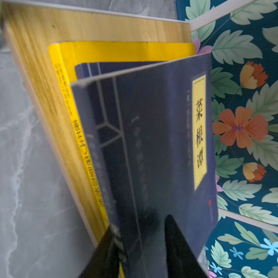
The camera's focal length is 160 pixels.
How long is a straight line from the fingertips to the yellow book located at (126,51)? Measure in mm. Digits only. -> 105
